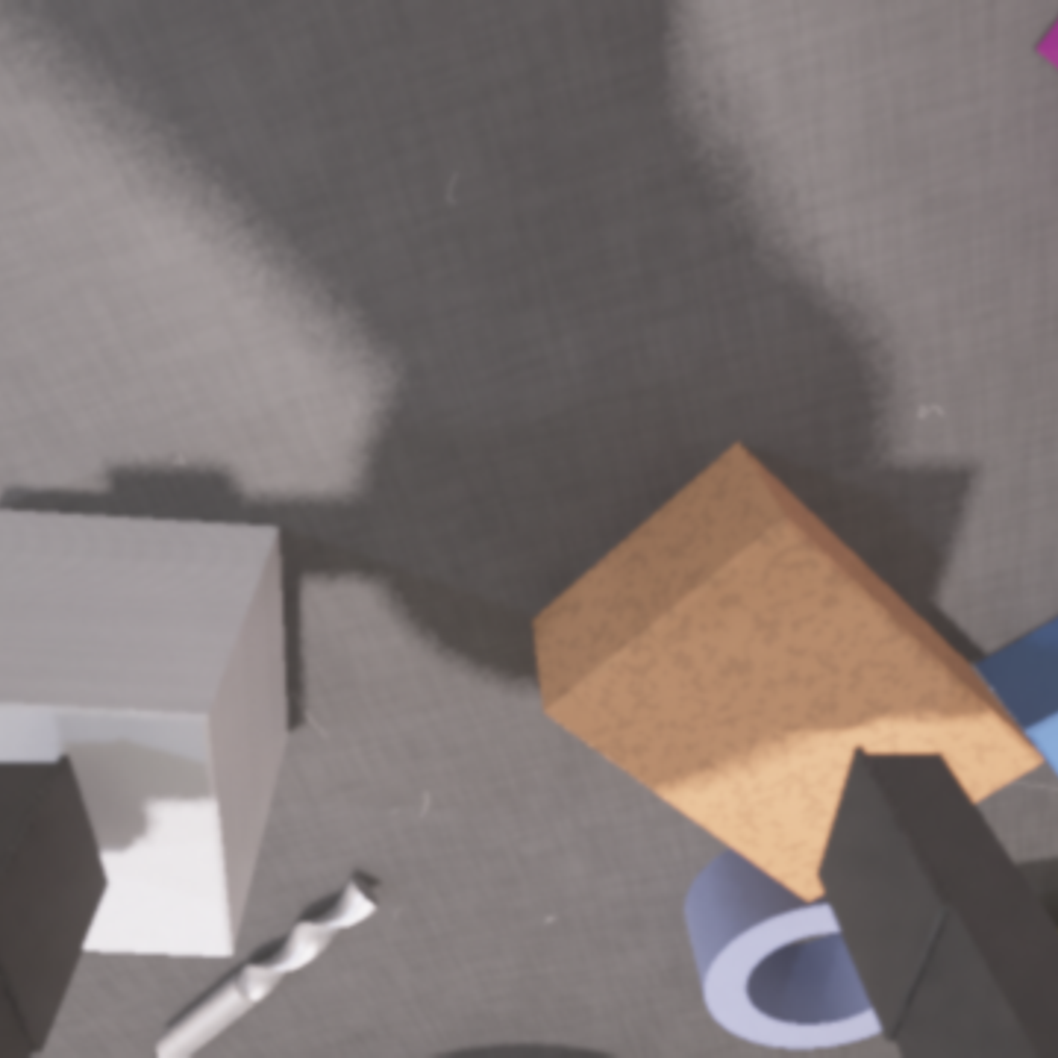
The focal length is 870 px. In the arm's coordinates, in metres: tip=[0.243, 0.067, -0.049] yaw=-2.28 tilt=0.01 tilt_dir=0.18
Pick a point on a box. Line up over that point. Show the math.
Box: at (759, 671)
Going straight down, the gripper lands at: (465, 589)
Gap right in the image ≈ 0.044 m
Gap up in the image ≈ 0.002 m
Image right, in the arm's axes = (cos(yaw), sin(yaw)) = (cos(-2.28), sin(-2.28)) = (-0.651, -0.759)
Image up, in the arm's axes = (-sin(yaw), cos(yaw)) = (0.759, -0.651)
Move = gap right · image right + gap up · image up = 0.044 · (-0.651, -0.759) + 0.002 · (0.759, -0.651) = (-0.027, -0.035) m
New position = tip + move = (0.243, 0.067) + (-0.027, -0.035) = (0.216, 0.032) m
Distance to move = √((-0.027)² + (-0.035)²) = 0.044 m
Lined up already (within 0.02 m)? 0.044 ≥ 0.02, so no
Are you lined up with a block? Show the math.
Block: at (98, 683)
Going straight down, the gripper lands at: (465, 589)
Gap right in the image ≈ -0.046 m
Gap up in the image ≈ 0.014 m (measured in the arm's xy plane; from this camera angle, the point appears below the landing spot)
Image right, in the arm's axes = (cos(yaw), sin(yaw)) = (cos(-2.28), sin(-2.28)) = (-0.651, -0.759)
Image up, in the arm's axes = (-sin(yaw), cos(yaw)) = (0.759, -0.651)
Move = gap right · image right + gap up · image up = -0.046 · (-0.651, -0.759) + 0.014 · (0.759, -0.651) = (0.041, 0.026) m
New position = tip + move = (0.243, 0.067) + (0.041, 0.026) = (0.284, 0.093) m
Distance to move = √(0.041² + 0.026²) = 0.049 m
Lined up (within 0.02 m)? 0.049 ≥ 0.02, so no
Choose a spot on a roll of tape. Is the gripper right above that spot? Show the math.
Roll of tape: at (792, 977)
Going straight down, the gripper lands at: (465, 589)
Gap right in the image ≈ 0.073 m
Gap up in the image ≈ -0.101 m
Image right, in the arm's axes = (cos(yaw), sin(yaw)) = (cos(-2.28), sin(-2.28)) = (-0.651, -0.759)
Image up, in the arm's axes = (-sin(yaw), cos(yaw)) = (0.759, -0.651)
Move = gap right · image right + gap up · image up = 0.073 · (-0.651, -0.759) + (-0.101) · (0.759, -0.651) = (-0.124, 0.010) m
New position = tip + move = (0.243, 0.067) + (-0.124, 0.010) = (0.119, 0.077) m
Distance to move = √((-0.124)² + 0.010²) = 0.124 m
Lined up (within 0.02 m)? 0.124 ≥ 0.02, so no
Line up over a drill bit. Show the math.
Drill bit: at (265, 974)
Going straight down, the gripper lands at: (465, 589)
Gap right in the image ≈ -0.047 m
Gap up in the image ≈ -0.101 m
Image right, in the arm's axes = (cos(yaw), sin(yaw)) = (cos(-2.28), sin(-2.28)) = (-0.651, -0.759)
Image up, in the arm's axes = (-sin(yaw), cos(yaw)) = (0.759, -0.651)
Move = gap right · image right + gap up · image up = -0.047 · (-0.651, -0.759) + (-0.101) · (0.759, -0.651) = (-0.046, 0.101) m
New position = tip + move = (0.243, 0.067) + (-0.046, 0.101) = (0.197, 0.168) m
Distance to move = √((-0.046)² + 0.101²) = 0.111 m
Lined up already (within 0.02 m)? 0.111 ≥ 0.02, so no
